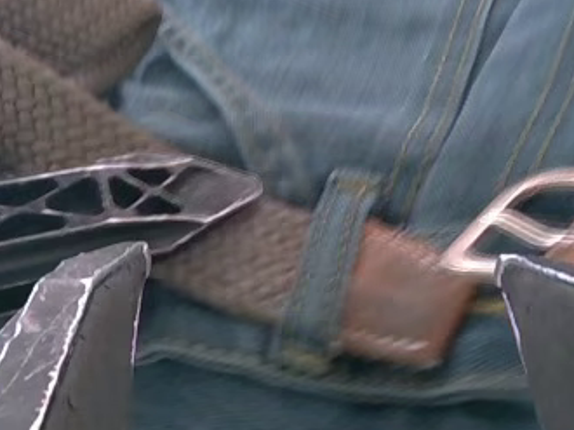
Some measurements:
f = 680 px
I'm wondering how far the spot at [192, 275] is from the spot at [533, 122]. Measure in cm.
9.1 cm
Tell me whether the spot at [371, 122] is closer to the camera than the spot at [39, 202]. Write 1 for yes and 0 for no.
0
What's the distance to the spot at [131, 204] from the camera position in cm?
16.6 cm
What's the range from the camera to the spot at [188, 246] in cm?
16.6 cm
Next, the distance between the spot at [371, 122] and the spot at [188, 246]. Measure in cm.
6.0 cm
